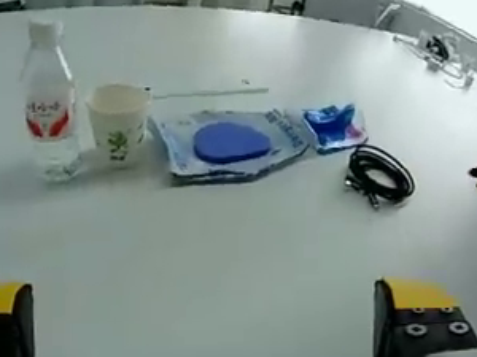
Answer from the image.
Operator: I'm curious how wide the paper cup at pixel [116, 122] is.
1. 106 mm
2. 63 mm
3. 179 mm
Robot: 2
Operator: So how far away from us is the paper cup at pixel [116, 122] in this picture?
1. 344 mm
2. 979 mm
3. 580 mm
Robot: 1
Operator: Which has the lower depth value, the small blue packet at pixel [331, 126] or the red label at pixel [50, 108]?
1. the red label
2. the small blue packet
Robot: 1
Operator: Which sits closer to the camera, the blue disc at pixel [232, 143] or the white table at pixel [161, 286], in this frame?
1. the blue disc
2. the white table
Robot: 2
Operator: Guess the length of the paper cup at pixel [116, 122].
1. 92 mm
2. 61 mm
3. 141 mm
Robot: 1
